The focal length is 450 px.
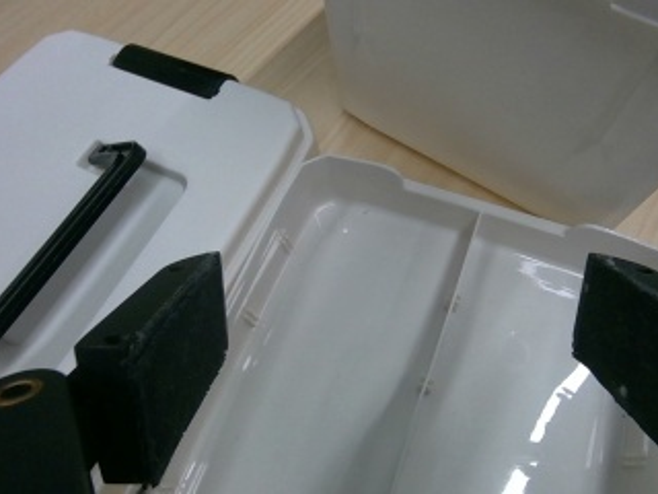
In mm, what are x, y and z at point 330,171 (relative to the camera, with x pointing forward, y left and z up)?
(208, -1, 35)

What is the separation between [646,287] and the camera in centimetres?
7.6

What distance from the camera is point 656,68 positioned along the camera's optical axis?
11.7 centimetres

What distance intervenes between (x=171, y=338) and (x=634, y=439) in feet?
0.56

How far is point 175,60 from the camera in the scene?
24.8 cm

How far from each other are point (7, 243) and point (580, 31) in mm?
239

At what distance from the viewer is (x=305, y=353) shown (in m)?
0.20

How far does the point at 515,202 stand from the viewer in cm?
21.2

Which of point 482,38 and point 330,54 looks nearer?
point 482,38

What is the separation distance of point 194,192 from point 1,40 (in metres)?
0.23

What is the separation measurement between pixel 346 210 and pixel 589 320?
14.6 cm

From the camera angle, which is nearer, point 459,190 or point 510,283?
point 510,283

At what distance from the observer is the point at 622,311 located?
82 mm

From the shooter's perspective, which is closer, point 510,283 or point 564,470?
point 564,470

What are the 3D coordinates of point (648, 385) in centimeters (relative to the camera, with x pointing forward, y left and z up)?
(7.5, -5.7, -2.5)

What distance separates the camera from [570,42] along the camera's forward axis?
0.13m

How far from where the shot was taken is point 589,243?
181 mm
